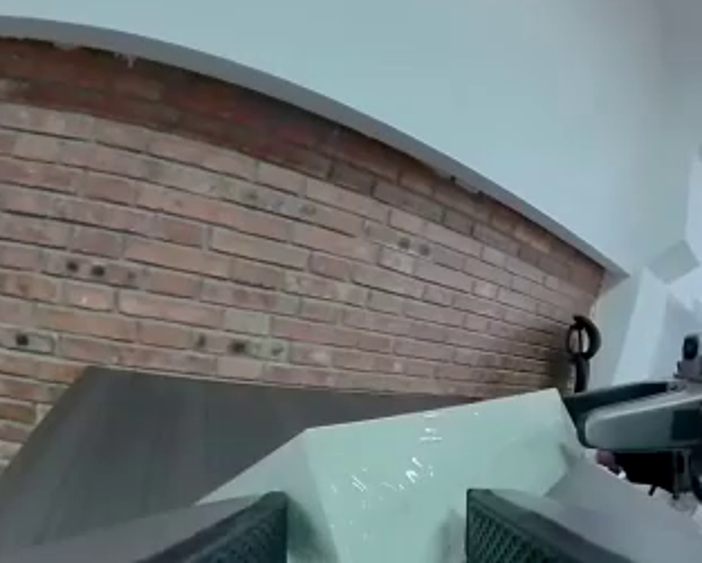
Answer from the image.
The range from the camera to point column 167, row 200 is 71 cm.
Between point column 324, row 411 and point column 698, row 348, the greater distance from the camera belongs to point column 324, row 411.
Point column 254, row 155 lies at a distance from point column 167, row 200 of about 22 cm.
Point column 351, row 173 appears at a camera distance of 87 cm.
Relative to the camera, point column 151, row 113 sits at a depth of 67 cm.
